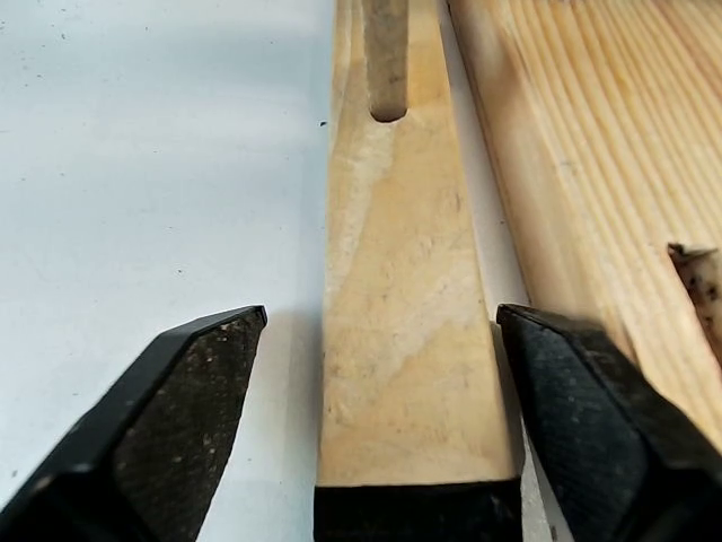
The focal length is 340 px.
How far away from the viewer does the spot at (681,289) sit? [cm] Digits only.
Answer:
8.2
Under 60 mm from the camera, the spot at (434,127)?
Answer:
No.
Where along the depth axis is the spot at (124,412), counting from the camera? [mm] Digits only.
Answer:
54
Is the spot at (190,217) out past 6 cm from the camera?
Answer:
Yes.
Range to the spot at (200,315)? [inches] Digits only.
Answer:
4.3
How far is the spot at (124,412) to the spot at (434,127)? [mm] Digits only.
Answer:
99
